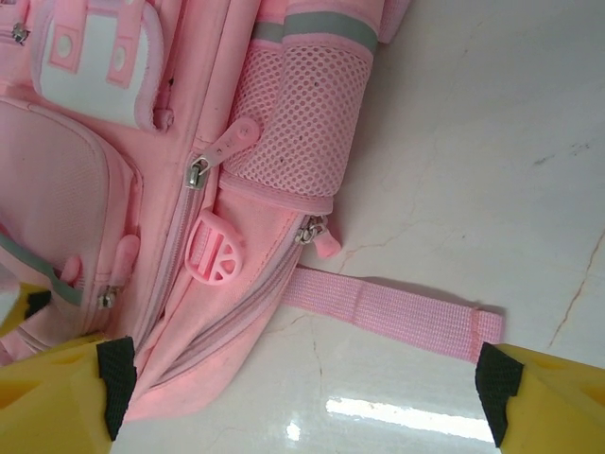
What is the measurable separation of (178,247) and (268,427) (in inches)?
5.67

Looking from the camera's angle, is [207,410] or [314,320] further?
[207,410]

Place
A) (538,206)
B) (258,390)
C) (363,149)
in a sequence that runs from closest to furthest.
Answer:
(538,206), (363,149), (258,390)

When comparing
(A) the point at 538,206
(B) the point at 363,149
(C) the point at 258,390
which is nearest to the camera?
(A) the point at 538,206

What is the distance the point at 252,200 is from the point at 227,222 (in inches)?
0.70

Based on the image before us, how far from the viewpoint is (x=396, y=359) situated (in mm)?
198

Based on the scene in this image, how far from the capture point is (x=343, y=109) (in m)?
0.17

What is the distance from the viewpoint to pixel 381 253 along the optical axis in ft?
0.66

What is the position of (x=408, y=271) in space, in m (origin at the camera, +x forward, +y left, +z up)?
(0.193, -0.056, -0.023)

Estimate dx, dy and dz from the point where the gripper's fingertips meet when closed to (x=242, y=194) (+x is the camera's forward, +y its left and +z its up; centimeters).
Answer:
(8.8, 3.0, 5.0)

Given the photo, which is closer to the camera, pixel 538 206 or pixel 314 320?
pixel 538 206

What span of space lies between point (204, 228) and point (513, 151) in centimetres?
15.0

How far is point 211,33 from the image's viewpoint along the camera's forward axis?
6.61 inches

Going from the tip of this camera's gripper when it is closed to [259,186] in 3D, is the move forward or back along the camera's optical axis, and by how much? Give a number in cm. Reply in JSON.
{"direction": "forward", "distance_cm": 8.3}

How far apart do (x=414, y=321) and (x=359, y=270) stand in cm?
4.0

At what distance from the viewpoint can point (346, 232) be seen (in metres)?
0.21

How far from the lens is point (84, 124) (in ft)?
0.72

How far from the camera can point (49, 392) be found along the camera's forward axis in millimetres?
66

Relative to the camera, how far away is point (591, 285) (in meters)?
0.15

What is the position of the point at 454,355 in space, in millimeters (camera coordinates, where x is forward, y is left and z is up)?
(181, -75, -63)

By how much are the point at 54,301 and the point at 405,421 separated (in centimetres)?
22.2

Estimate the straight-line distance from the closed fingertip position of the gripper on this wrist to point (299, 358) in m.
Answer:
0.15

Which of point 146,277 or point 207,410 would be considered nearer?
point 146,277

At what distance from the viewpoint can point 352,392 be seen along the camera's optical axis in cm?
21.4

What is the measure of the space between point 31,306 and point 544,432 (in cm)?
26.7

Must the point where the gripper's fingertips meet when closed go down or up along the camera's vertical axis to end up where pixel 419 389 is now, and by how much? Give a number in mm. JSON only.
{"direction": "down", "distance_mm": 51}

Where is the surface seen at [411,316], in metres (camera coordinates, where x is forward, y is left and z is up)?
(0.192, -0.058, -0.046)
